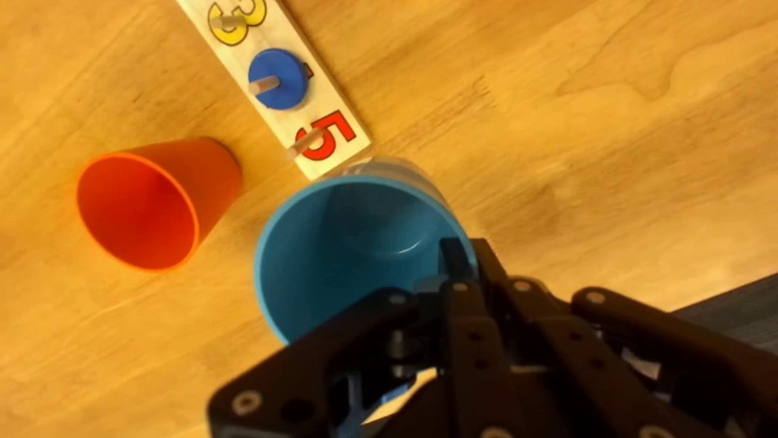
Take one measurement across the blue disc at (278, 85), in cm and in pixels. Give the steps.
True size ~ 3.8 cm
Opposite edges: (278, 48), (278, 110)
Apparent size = 110 - 48 = 62 px
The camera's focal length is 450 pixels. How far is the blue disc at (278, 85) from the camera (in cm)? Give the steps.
Depth = focal length * true size / apparent size = 450 * 3.8 / 62 = 27.6 cm
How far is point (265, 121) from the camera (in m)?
0.315
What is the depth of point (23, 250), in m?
0.398
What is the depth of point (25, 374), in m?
0.469
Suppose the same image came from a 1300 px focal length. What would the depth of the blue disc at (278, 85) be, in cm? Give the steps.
Depth = focal length * true size / apparent size = 1300 * 3.8 / 62 = 79.7 cm
